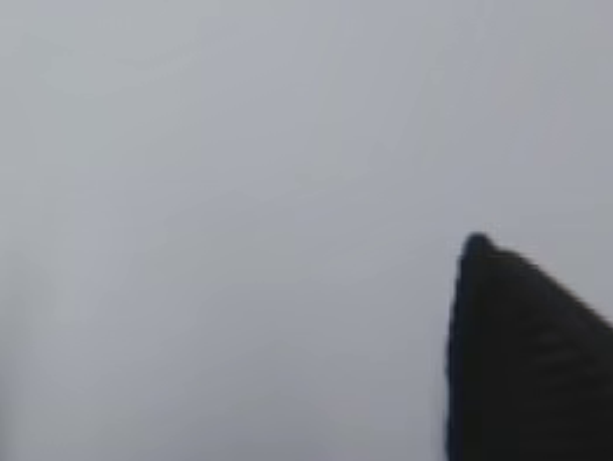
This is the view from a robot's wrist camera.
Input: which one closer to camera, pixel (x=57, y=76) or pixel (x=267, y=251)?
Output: Pixel (x=267, y=251).
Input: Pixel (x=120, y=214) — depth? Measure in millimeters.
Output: 195mm.
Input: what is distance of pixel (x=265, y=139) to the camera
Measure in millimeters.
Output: 208mm.
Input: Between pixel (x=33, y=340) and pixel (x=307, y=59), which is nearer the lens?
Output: Pixel (x=33, y=340).
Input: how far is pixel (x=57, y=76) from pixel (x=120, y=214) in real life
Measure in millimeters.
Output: 42mm.
